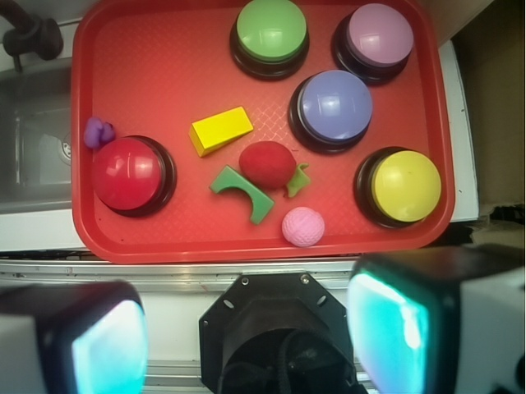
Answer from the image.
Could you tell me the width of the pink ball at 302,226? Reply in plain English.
roughly 4.0cm

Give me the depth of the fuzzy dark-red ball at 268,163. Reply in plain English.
The depth is 25.5cm.

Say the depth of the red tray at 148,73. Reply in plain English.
The red tray at 148,73 sits about 29.5cm away.

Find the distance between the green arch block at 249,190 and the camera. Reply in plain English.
26.4cm.

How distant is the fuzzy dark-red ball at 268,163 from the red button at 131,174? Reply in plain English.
roughly 13.1cm

